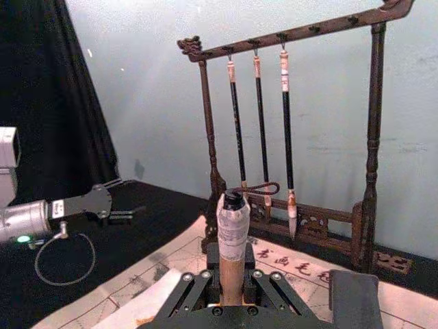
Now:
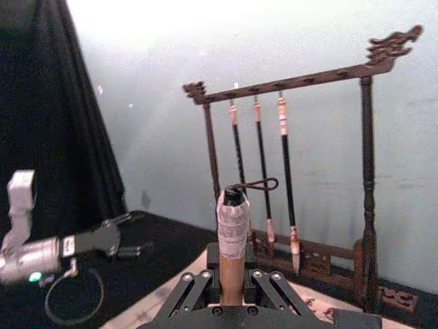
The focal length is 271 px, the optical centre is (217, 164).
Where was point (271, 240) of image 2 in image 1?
[267, 204]
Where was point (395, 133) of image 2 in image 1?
[403, 92]
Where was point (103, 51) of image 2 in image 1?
[91, 7]
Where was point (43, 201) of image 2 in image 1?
[31, 166]
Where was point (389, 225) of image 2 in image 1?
[389, 190]
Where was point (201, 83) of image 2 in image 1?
[197, 38]
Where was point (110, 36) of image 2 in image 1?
out of view
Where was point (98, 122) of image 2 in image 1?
[88, 86]
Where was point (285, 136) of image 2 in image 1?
[287, 93]
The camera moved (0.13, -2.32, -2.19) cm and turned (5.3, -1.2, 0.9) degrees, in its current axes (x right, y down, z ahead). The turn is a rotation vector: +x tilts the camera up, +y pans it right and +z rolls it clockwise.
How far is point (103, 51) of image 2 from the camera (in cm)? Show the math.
In image 1: (91, 7)
Lens distortion: small
With the camera's turn undone = (91, 7) rotated by (-5.3, 1.2, -0.9) degrees = (101, 42)
Shift in y = 42 - 51 = -9 px, too small to triangulate
Estimated depth ≈ 88.8 cm
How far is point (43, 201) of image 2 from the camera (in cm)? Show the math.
In image 1: (31, 166)
Lens distortion: small
With the camera's turn undone = (31, 166) rotated by (-5.3, 1.2, -0.9) degrees = (39, 194)
Shift in y = 194 - 201 = -7 px, too small to triangulate
Estimated depth ≈ 91.3 cm
